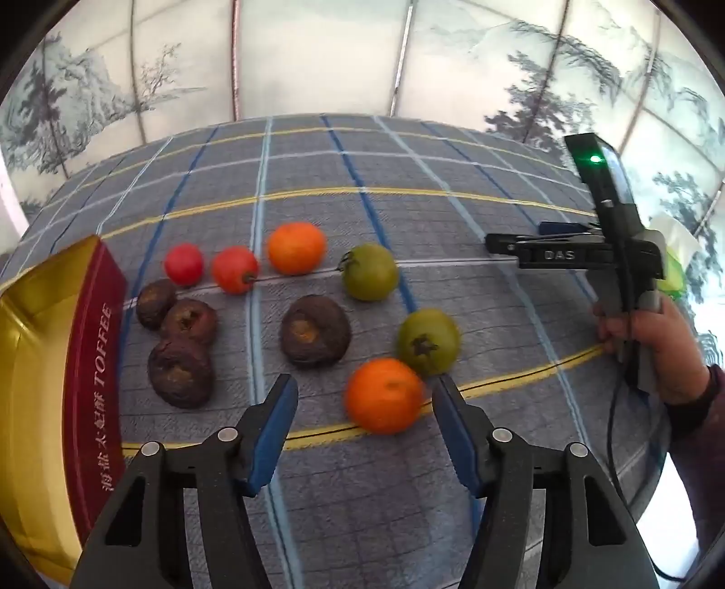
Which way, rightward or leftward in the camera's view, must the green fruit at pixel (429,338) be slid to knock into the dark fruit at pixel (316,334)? leftward
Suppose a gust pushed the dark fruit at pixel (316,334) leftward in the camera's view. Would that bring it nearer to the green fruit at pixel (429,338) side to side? no
